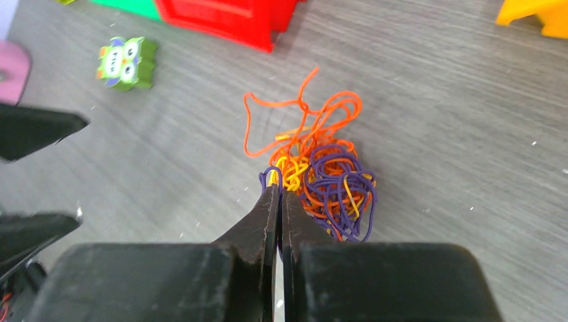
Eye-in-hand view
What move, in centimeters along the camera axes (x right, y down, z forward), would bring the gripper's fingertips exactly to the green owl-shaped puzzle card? [-16.2, -11.6, 14.9]
